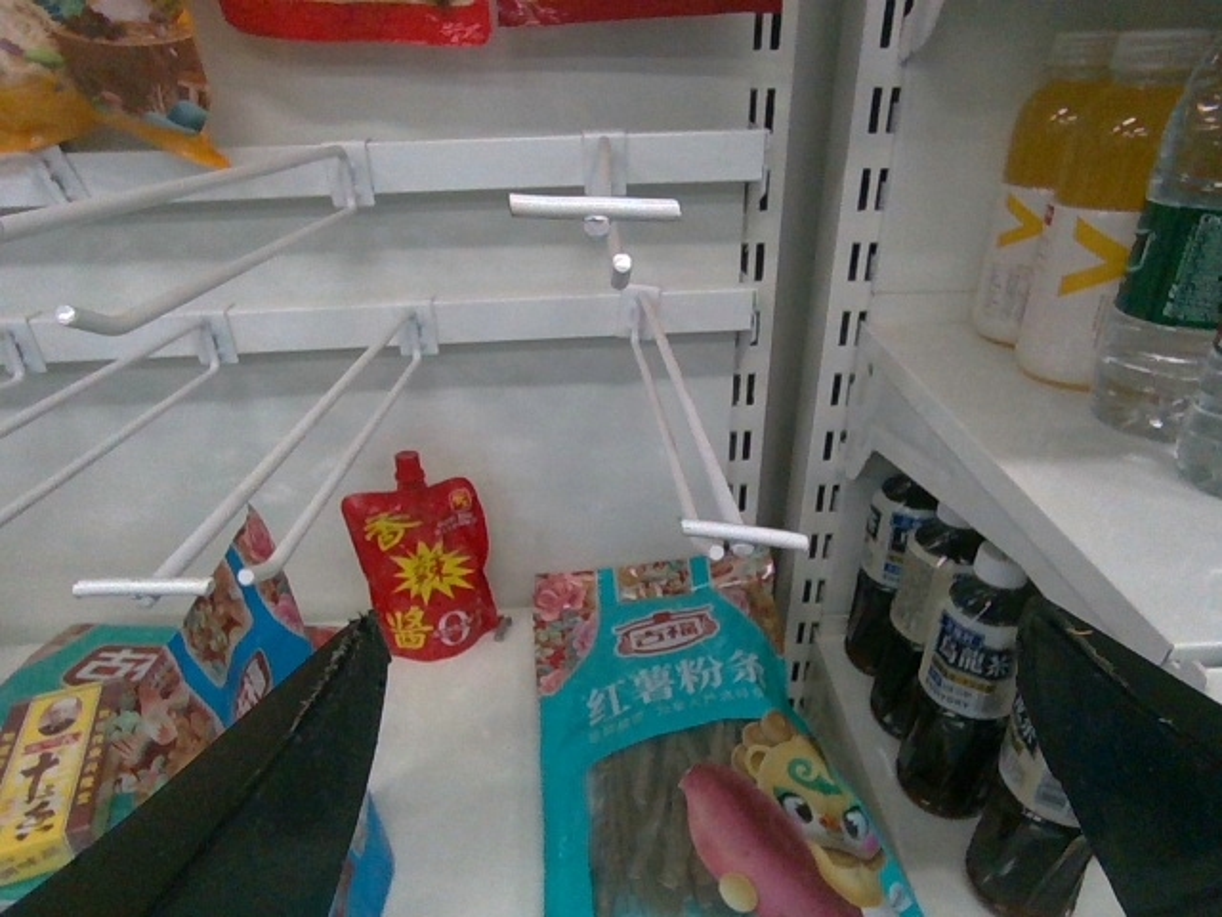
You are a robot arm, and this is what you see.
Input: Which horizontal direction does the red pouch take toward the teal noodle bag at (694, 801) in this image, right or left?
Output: right
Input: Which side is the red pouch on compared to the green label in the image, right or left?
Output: left
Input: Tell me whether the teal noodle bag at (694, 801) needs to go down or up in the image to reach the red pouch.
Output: up
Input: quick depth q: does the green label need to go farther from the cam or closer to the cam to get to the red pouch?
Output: farther
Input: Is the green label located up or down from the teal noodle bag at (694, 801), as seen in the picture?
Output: up
